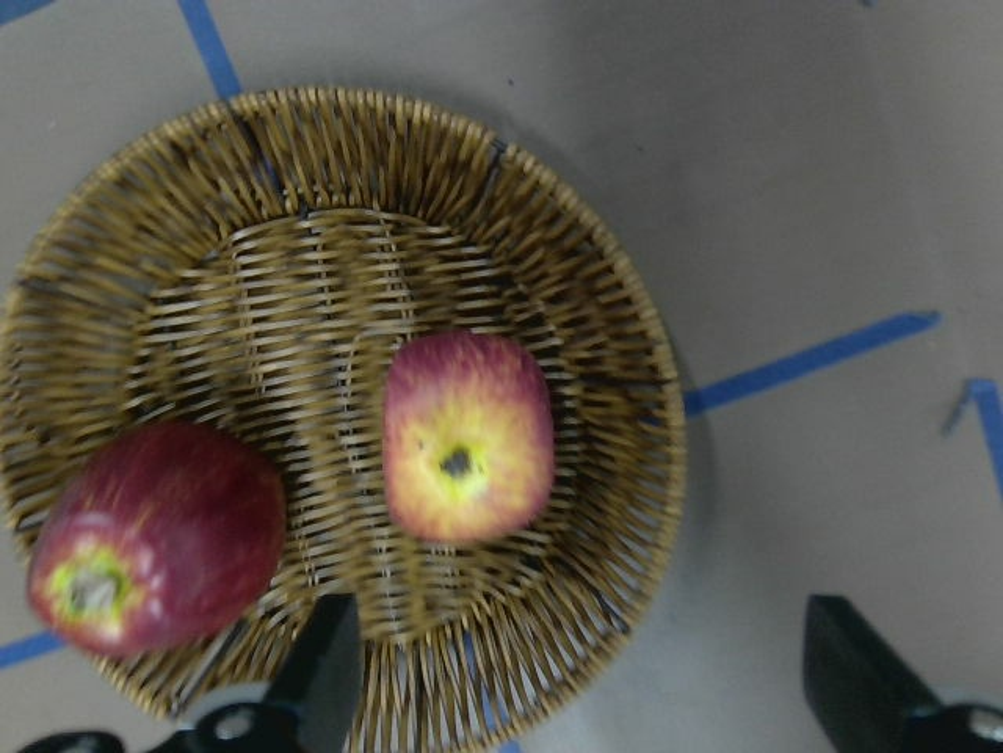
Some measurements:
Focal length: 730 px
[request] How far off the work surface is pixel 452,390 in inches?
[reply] Its height is 2.5 inches.
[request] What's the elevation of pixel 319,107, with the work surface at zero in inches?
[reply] It's 1.5 inches up.
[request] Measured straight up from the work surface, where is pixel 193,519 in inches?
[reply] It's 2.6 inches up.
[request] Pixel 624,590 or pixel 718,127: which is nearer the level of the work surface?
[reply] Pixel 718,127 is lower.
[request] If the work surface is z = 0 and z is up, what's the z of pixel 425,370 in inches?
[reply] It's 2.3 inches up.
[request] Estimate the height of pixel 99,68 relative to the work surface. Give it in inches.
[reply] It's 0.0 inches up.
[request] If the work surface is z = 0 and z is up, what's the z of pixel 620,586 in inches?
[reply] It's 1.2 inches up.
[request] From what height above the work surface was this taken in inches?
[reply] The camera is at 11.3 inches.
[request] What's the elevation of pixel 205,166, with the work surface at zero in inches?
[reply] Its height is 1.0 inches.
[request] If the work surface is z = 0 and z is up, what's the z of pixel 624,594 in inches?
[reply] It's 1.1 inches up.
